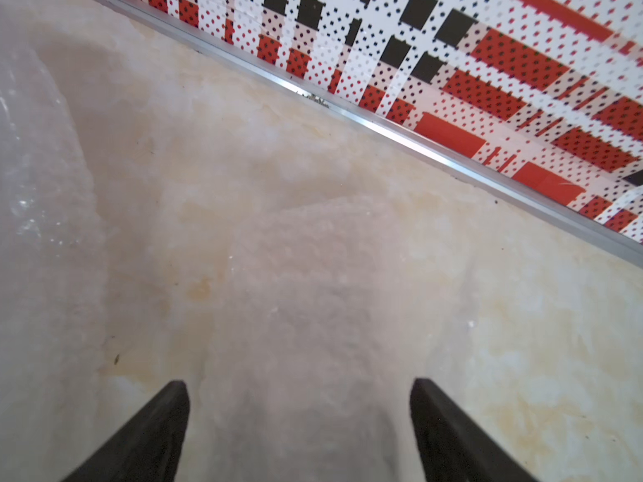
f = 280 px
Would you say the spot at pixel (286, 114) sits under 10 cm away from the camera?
No.

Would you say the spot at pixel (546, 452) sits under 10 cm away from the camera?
No.

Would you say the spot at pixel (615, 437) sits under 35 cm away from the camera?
Yes.

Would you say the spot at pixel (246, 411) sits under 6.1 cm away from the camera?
No.

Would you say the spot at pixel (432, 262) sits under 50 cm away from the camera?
Yes.

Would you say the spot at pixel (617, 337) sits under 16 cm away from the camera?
No.

